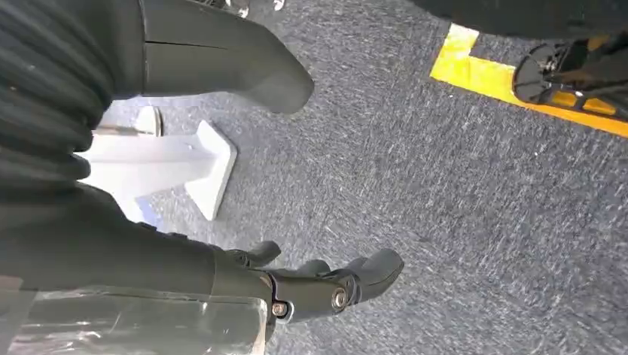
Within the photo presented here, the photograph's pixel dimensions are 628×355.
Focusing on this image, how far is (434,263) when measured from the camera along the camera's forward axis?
26.51 inches

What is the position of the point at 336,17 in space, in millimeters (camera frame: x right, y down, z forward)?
(60, -430, 874)

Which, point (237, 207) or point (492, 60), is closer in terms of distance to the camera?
point (492, 60)

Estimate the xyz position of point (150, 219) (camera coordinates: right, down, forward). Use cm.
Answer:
(-91.2, 23.3, 180.6)

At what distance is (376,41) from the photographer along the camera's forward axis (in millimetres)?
783

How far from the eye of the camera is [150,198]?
1808mm

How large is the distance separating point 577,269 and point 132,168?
1139 mm

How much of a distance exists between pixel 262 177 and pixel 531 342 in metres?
0.82

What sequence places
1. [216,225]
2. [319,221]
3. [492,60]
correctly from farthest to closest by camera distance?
[216,225], [319,221], [492,60]

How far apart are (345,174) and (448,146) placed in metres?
0.27

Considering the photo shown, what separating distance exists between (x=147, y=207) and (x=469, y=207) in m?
1.75

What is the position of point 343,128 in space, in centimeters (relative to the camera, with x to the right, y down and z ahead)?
(7.7, -12.6, 85.0)

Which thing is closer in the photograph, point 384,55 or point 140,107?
point 384,55

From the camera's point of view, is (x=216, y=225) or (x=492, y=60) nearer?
(x=492, y=60)

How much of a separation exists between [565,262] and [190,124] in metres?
1.41

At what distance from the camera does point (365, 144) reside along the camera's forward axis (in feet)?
2.63

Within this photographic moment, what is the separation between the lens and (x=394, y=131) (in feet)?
2.45

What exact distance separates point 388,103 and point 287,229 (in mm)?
484

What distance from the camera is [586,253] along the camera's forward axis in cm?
50.3

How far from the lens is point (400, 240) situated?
28.77 inches

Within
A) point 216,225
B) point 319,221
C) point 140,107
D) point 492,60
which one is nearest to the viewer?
point 492,60

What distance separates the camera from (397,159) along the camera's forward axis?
74.1 cm

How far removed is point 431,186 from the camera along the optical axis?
68.3 centimetres
